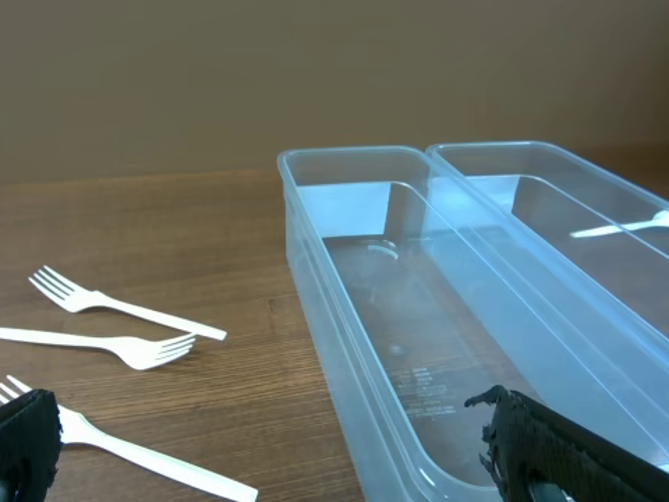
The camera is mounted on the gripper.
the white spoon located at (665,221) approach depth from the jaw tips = 229 millimeters
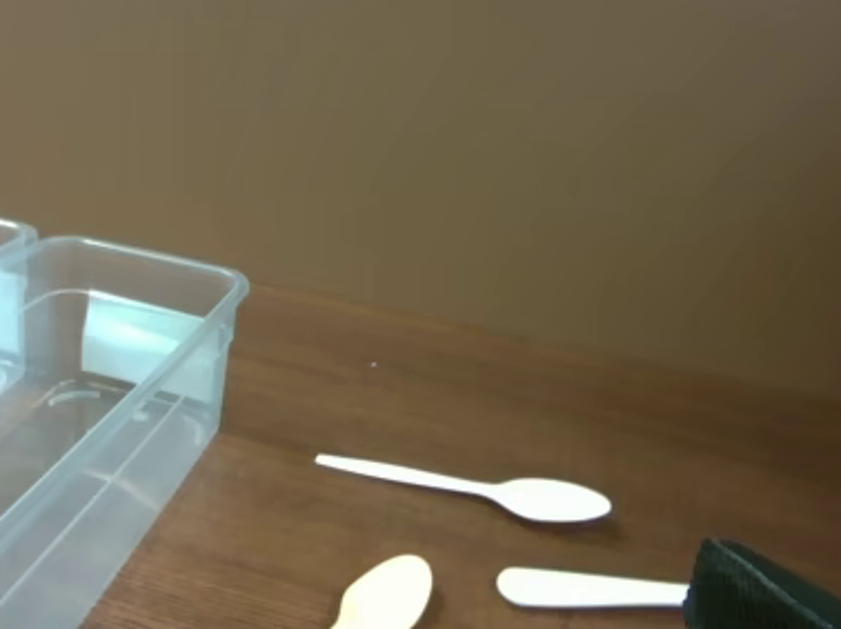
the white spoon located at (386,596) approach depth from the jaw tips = 176 millimeters
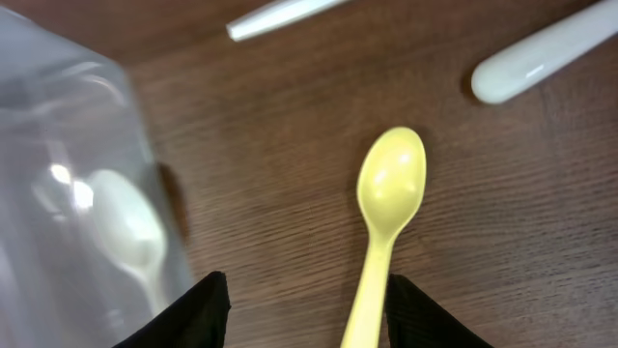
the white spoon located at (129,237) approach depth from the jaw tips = 79 millimeters
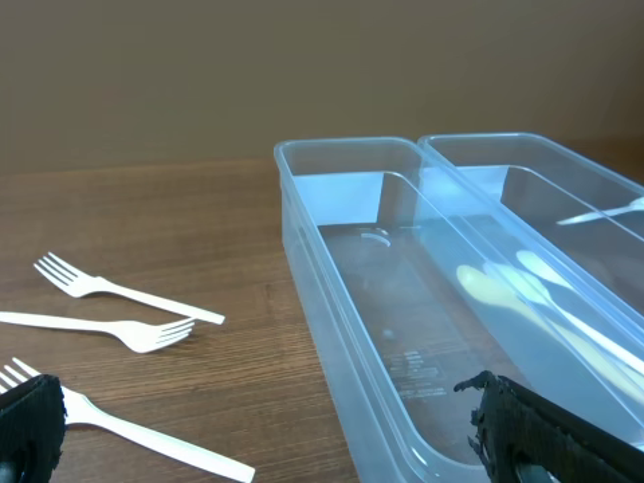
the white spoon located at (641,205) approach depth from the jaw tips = 234 millimeters
